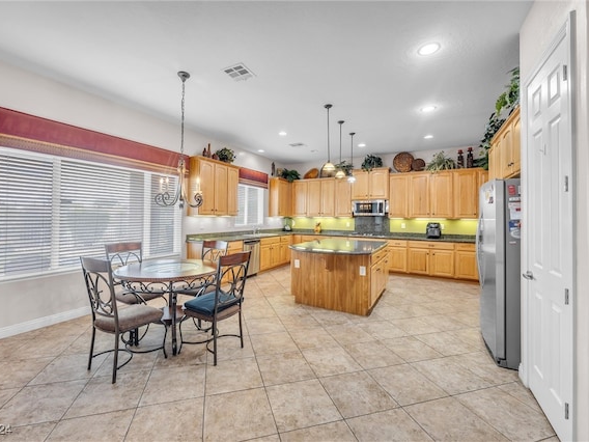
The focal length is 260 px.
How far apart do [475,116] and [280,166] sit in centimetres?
506

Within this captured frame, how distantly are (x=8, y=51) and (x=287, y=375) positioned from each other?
13.9ft

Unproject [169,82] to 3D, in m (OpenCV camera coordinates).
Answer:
(-1.57, -1.73, 3.23)

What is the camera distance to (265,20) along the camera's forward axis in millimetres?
2224

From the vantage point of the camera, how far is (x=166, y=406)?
186 centimetres

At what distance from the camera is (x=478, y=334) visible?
3.19 m

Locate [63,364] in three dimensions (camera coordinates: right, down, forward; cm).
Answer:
(-213, 132, 234)

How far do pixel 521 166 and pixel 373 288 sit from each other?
231 centimetres

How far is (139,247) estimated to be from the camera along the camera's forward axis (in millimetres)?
3572

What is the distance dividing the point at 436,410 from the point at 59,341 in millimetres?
3652

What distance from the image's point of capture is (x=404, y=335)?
10.3 ft

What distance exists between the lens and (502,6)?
215cm

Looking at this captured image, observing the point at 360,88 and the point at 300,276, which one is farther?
the point at 300,276

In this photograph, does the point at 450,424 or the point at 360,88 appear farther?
the point at 360,88

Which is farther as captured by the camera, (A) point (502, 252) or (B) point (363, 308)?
(B) point (363, 308)

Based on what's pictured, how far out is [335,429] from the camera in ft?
5.63

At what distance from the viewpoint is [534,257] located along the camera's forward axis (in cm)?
208

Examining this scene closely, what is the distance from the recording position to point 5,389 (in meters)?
1.98

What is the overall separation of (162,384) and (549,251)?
3019 millimetres

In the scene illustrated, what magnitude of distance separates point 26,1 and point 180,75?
1289 mm

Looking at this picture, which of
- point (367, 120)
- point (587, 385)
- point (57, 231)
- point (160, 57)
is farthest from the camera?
point (367, 120)

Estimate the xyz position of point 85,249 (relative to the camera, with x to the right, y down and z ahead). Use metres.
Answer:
(-2.93, 0.40, 3.56)

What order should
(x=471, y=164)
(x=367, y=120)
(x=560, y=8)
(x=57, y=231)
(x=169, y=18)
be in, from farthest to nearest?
(x=471, y=164)
(x=367, y=120)
(x=57, y=231)
(x=169, y=18)
(x=560, y=8)
